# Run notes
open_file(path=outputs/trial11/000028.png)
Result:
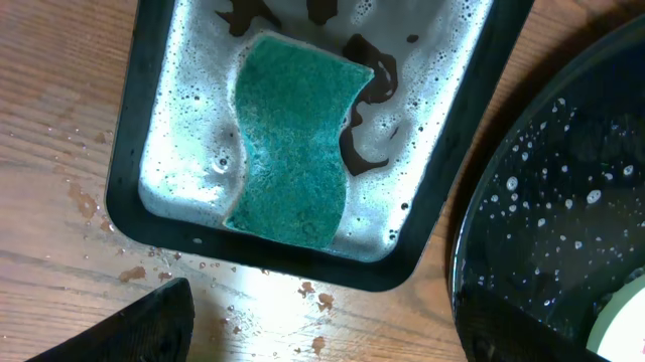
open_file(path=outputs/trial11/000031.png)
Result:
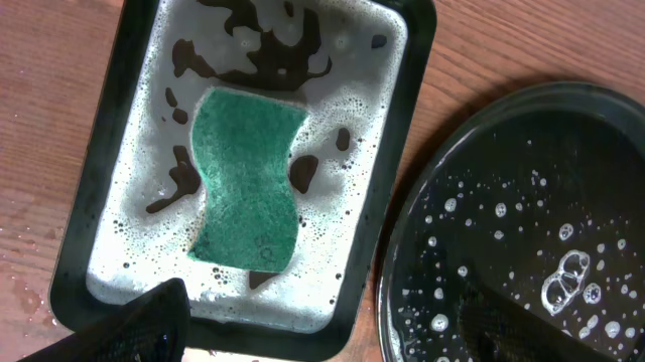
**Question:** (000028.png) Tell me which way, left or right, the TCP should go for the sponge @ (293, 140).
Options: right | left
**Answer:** left

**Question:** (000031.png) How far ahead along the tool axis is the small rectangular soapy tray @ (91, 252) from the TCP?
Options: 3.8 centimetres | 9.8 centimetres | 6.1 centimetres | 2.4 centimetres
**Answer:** 9.8 centimetres

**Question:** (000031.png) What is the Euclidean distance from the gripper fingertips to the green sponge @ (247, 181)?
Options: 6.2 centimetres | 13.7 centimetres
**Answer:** 13.7 centimetres

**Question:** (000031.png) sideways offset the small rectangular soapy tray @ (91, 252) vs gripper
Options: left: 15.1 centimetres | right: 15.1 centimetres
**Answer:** left: 15.1 centimetres

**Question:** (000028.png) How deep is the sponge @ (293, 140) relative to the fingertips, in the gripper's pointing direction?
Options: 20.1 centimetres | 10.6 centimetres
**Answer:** 10.6 centimetres

